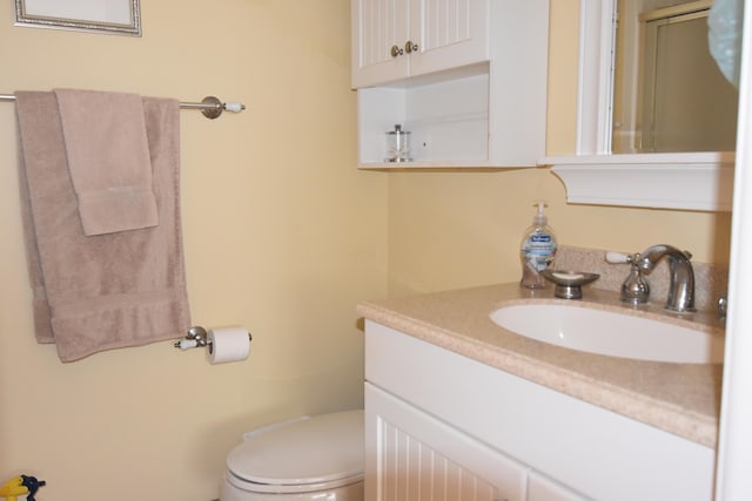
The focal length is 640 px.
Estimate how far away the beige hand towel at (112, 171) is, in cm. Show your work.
Endpoints: (97, 90), (118, 232)
True span ≈ 37.2 cm
Apparent span = √((118 − 97)² + (232 − 90)²) = 144 px
Distance from the camera = focal length × true span / apparent span = 640 × 37.2 / 144 = 165.3 cm
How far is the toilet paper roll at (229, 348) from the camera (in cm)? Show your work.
Endpoints: (207, 347), (250, 347)
True span ≈ 12.8 cm
Apparent span = 250 − 207 = 43 px
Distance from the camera = focal length × true span / apparent span = 640 × 12.8 / 43 = 190.5 cm
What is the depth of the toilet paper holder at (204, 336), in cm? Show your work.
Endpoints: (174, 343), (252, 335)
True span ≈ 23.3 cm
Apparent span = √((252 − 174)² + (343 − 335)²) = 78 px
Distance from the camera = focal length × true span / apparent span = 640 × 23.3 / 78 = 191.2 cm
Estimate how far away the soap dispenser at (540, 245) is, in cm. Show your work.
Endpoints: (546, 206), (520, 284)
True span ≈ 20.1 cm
Apparent span = √((546 − 520)² + (284 − 206)²) = 82 px
Distance from the camera = focal length × true span / apparent span = 640 × 20.1 / 82 = 156.9 cm
